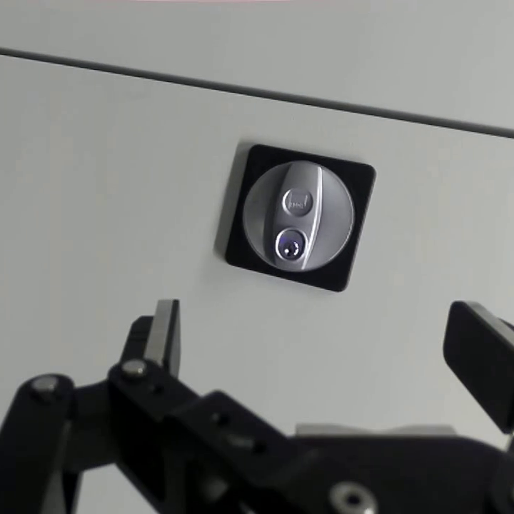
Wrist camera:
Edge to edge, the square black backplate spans 9 cm.
